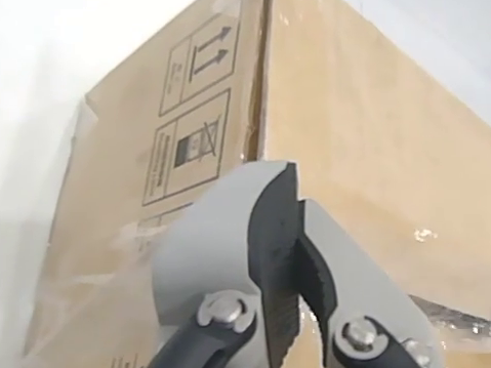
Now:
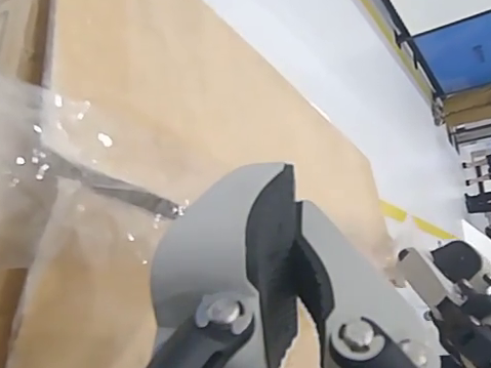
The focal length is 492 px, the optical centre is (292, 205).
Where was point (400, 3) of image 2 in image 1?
out of view
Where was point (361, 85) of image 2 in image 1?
out of view
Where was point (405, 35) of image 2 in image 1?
out of view
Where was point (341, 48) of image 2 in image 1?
out of view
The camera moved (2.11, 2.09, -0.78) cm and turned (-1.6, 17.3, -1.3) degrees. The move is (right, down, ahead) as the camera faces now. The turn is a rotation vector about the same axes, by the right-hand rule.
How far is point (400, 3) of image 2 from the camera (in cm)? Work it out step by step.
Same point in image 1: out of view, so can't triangulate
Depth by eye ≈ 364.8 cm
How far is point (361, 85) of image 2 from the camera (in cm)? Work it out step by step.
Same point in image 1: out of view, so can't triangulate
Depth by eye ≈ 304.3 cm
